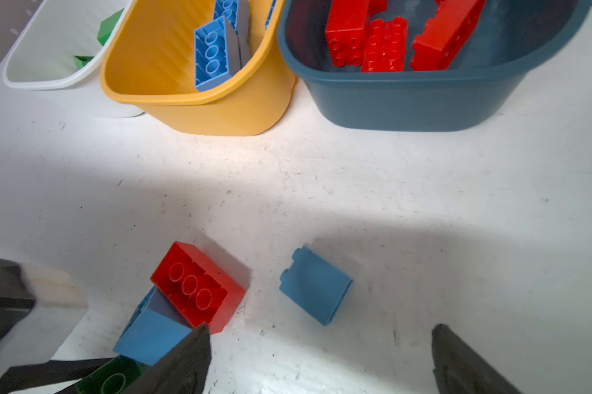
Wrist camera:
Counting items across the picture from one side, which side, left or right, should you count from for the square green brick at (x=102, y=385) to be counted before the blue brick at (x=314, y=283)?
left
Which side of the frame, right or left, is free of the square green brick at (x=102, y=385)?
right
